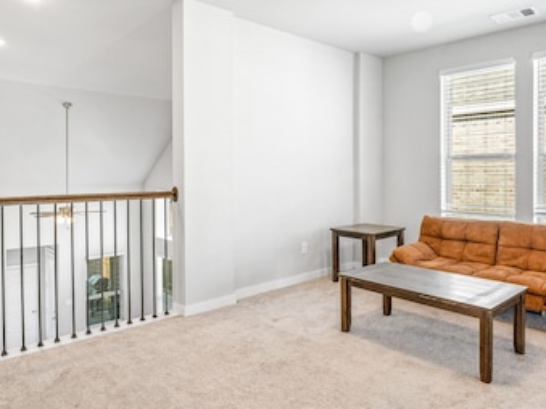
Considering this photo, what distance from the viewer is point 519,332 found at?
9.10ft

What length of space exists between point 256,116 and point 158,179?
4.33 meters

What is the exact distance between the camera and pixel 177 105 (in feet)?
13.1

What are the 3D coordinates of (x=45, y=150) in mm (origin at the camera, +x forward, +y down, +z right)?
(6818, -800, -3146)

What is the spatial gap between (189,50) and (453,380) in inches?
130

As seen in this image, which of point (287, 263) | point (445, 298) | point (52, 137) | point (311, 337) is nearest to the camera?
point (445, 298)

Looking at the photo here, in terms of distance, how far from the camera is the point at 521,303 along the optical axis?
9.10 feet

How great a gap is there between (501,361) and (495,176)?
7.88ft

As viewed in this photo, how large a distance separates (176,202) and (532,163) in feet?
11.4

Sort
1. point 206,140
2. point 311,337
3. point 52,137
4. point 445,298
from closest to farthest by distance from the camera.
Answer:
point 445,298, point 311,337, point 206,140, point 52,137

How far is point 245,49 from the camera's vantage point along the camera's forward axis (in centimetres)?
444

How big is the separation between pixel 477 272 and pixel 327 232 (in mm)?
2079

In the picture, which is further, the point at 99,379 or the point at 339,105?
the point at 339,105

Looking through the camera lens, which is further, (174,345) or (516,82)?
(516,82)

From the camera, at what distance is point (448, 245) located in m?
4.23

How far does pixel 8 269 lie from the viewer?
29.5 ft

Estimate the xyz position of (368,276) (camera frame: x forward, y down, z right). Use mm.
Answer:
(3298, 535, 735)

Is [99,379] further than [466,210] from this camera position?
No

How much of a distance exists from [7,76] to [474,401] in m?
6.27

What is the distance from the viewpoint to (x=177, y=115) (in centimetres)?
401

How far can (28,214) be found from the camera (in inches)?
313

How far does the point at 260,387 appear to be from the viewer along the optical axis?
2.65m

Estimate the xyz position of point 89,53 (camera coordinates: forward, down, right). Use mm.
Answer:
(5402, -1767, -2074)
